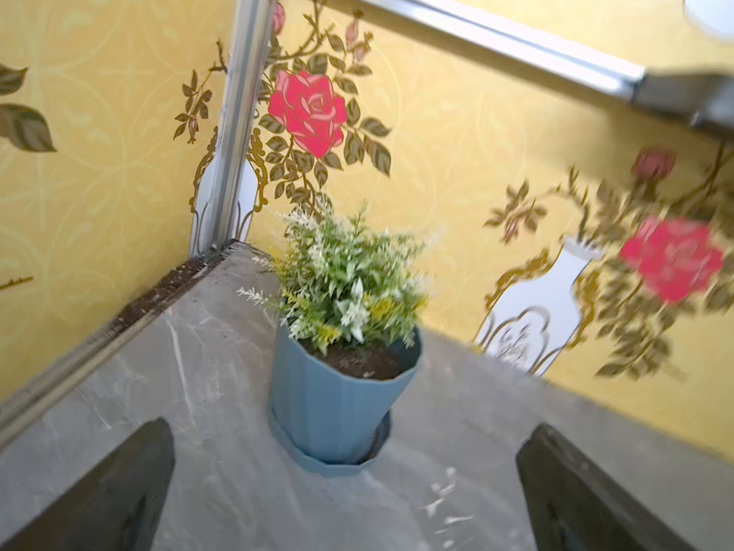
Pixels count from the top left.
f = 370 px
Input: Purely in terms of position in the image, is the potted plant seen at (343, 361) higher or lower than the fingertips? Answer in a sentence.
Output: The potted plant seen at (343, 361) is higher in the image.
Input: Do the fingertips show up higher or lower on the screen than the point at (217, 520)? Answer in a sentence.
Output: In the frame, the fingertips appear higher than the point at (217, 520).
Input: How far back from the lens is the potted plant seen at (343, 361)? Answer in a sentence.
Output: It's 29.7 cm away.
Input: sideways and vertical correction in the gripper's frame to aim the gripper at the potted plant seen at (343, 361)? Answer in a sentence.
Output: Shift 0.3 cm right and 13.1 cm down.
